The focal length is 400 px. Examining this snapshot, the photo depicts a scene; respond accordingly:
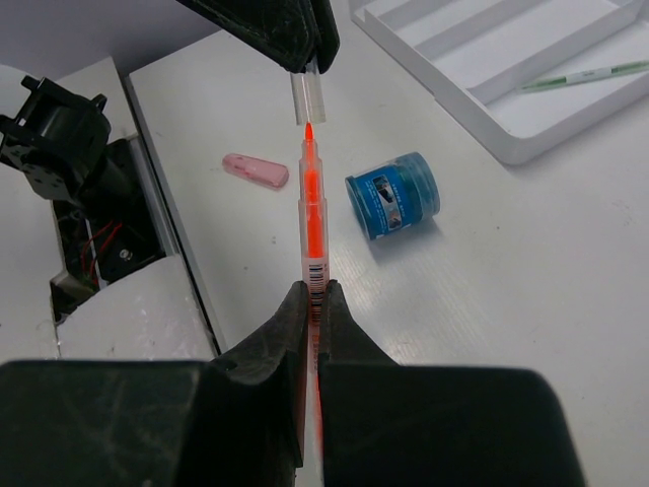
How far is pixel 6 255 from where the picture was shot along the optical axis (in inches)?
18.29

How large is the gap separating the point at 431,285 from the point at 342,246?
95mm

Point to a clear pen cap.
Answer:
(307, 98)

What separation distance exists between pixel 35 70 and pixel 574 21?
0.747 m

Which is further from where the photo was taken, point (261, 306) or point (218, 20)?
point (261, 306)

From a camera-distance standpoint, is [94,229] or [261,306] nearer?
[261,306]

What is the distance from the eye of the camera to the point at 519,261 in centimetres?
36.1

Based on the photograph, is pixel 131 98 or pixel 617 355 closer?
pixel 617 355

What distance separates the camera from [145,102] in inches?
21.91

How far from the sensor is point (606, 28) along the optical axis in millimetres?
454

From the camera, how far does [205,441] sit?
3.4 cm

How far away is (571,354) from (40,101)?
49.3 cm

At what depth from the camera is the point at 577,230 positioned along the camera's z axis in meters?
0.365

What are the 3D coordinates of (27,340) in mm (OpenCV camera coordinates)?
(-316, 103, 407)

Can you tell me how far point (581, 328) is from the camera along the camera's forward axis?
325 mm

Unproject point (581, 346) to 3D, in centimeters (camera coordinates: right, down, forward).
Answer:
(20.1, 8.6, 31.9)

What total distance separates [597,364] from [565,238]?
113 mm

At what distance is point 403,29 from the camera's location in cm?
53.4

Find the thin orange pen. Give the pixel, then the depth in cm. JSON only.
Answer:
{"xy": [312, 208], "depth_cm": 13.6}
